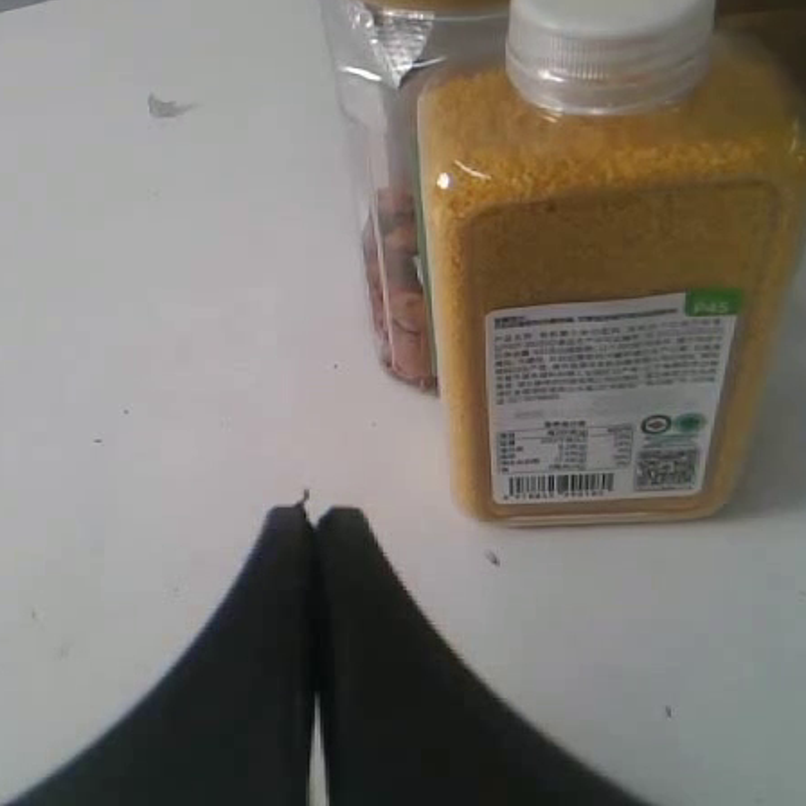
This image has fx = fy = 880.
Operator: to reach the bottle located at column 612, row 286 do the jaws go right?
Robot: Yes.
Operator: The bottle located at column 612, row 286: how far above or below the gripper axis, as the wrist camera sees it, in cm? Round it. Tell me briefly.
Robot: Looks like 1 cm up.
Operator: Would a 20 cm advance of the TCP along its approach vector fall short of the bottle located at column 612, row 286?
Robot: No.
